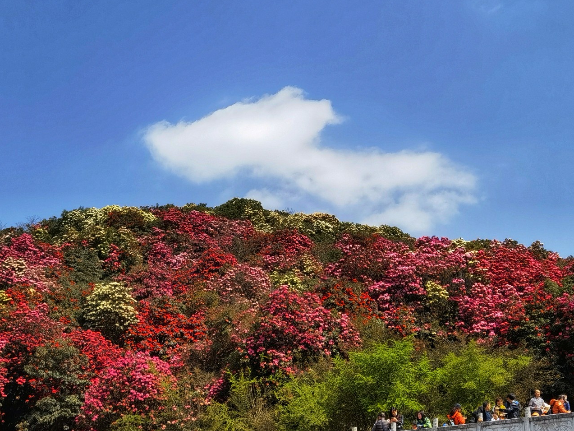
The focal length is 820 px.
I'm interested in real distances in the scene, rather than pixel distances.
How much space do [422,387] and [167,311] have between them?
14864 millimetres

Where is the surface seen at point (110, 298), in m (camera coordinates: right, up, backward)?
(-7.47, -3.53, -35.04)

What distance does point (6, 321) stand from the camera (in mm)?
32441

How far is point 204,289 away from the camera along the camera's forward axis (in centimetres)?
3686

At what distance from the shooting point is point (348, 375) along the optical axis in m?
23.8

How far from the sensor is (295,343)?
28256 millimetres

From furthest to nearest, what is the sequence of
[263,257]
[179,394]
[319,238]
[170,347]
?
[319,238] > [263,257] > [170,347] > [179,394]

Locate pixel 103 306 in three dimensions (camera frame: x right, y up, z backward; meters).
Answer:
(-7.65, -3.79, -34.49)

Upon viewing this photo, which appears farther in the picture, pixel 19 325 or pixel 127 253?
pixel 127 253

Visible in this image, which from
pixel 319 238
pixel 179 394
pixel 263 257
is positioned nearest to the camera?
pixel 179 394

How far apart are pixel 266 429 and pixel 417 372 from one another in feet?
16.2

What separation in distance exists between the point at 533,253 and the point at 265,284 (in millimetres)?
16934

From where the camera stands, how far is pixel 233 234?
161 ft

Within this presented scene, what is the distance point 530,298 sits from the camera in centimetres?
3031

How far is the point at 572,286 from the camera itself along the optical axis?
31.5 metres

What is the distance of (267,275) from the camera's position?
3715 centimetres

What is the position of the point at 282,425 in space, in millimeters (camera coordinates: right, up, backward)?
(-139, -6184, -24319)

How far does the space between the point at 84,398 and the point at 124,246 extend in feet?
63.5

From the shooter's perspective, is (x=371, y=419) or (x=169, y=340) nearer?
(x=371, y=419)

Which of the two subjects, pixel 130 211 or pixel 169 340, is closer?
pixel 169 340

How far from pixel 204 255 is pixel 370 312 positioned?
12.5 meters

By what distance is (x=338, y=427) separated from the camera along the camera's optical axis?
930 inches

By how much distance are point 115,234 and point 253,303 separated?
17.2 m
